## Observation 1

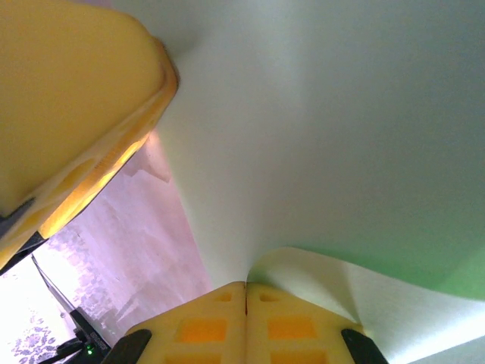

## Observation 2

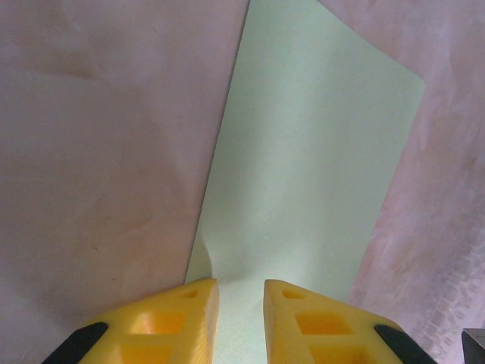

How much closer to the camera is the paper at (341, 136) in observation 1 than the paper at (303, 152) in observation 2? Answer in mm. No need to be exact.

41 mm

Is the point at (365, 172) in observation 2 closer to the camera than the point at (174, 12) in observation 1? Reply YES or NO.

NO

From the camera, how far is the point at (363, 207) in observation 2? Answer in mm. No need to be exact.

131 mm

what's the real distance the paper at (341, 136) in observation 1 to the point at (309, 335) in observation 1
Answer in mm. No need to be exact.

43 mm

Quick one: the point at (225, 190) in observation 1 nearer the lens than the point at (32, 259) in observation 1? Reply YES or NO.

YES

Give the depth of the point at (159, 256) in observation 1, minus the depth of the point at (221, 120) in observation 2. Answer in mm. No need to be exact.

65 mm

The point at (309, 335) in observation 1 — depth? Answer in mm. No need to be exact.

65 mm

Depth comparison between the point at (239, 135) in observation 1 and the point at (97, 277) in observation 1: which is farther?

the point at (97, 277) in observation 1

